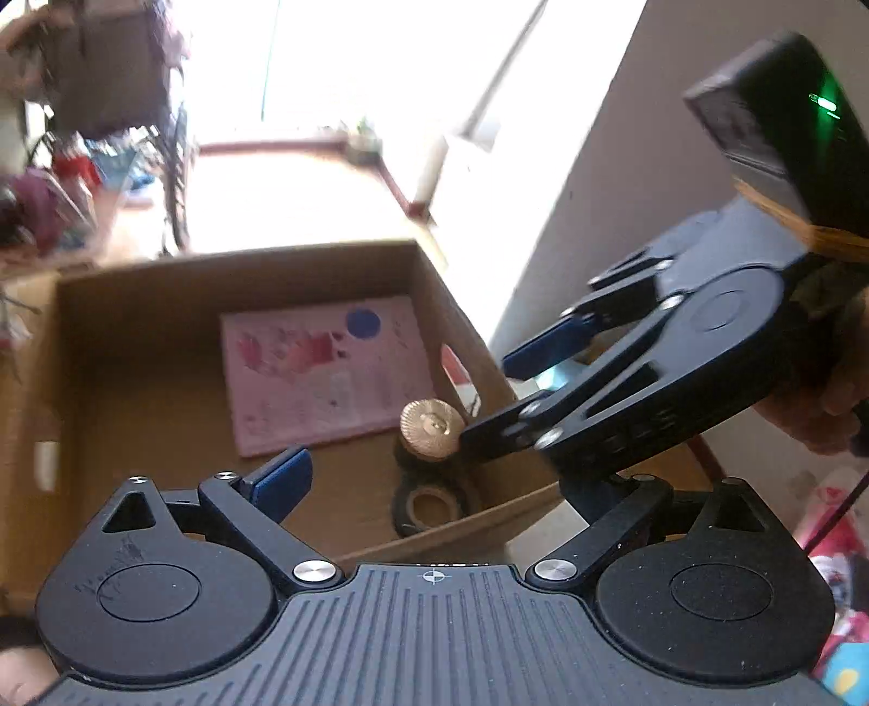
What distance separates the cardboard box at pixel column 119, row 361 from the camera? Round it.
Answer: about 32 centimetres
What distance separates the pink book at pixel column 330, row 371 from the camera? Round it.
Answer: about 37 centimetres
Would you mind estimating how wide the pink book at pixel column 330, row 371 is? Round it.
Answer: about 13 centimetres
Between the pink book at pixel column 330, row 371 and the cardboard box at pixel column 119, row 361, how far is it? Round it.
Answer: about 22 centimetres
